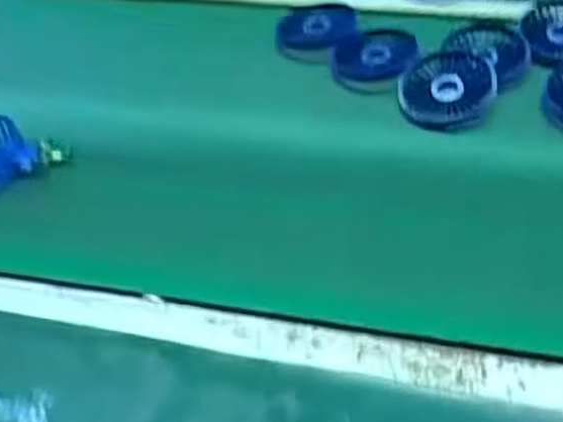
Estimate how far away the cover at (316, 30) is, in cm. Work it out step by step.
Edges: (275, 30), (357, 29)
True size ≈ 8.6 cm
Apparent size = √((357 - 275)² + (30 - 29)²) = 82 px
Focal length ≈ 730 px
Distance = focal length × true size / apparent size = 730 × 8.6 / 82 = 76.6 cm
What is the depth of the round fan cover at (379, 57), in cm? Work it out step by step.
Edges: (330, 58), (416, 58)
True size ≈ 8.4 cm
Apparent size = 416 - 330 = 86 px
Distance = focal length × true size / apparent size = 730 × 8.4 / 86 = 71.3 cm
